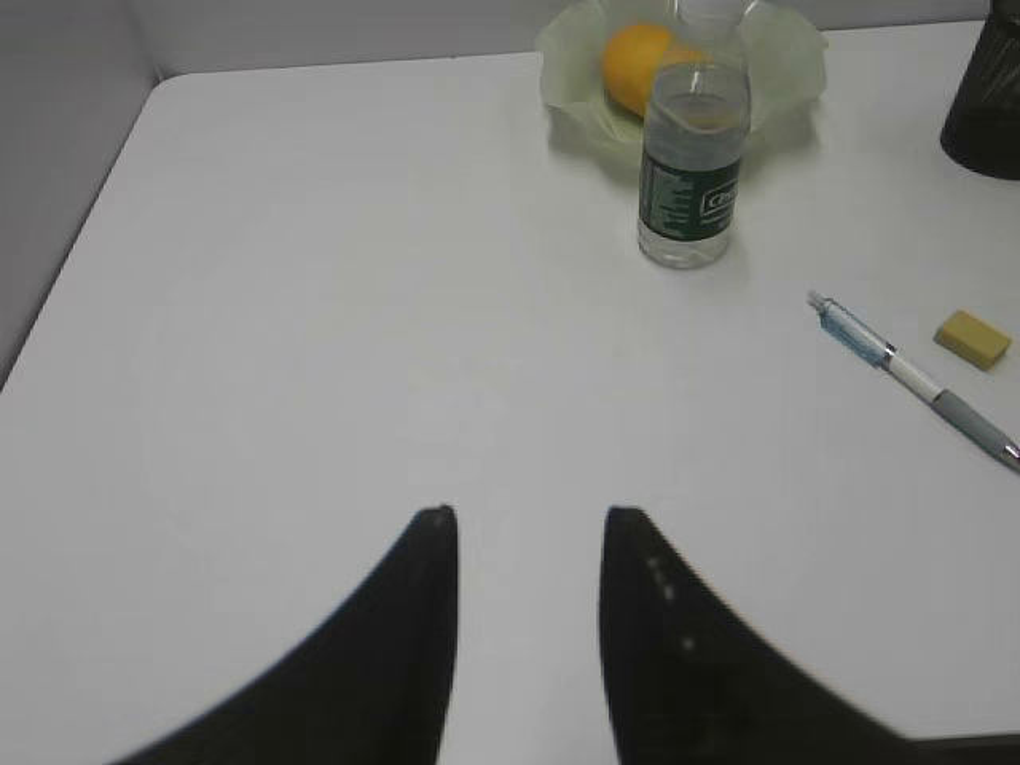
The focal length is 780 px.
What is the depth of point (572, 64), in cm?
60.3
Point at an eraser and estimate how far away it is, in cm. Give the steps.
Pixel: (972, 337)
Endpoints: (962, 357), (984, 322)
Span in pixels = √((984 − 962)² + (357 − 322)²) = 41 px
Actual span ≈ 2.4 cm
Depth = focal length × actual span / span in pixels = 780 × 2.4 / 41 = 45.7 cm
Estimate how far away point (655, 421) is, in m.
0.425
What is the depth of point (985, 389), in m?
0.426
